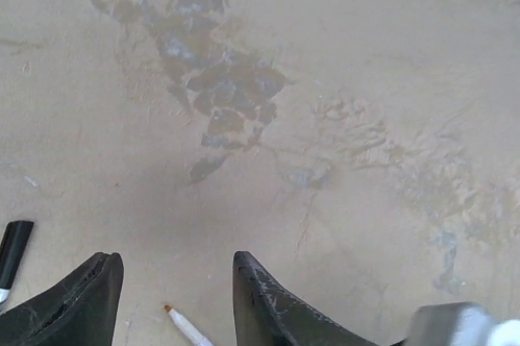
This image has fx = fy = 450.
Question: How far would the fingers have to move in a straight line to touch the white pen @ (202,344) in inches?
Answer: 6.8 inches.

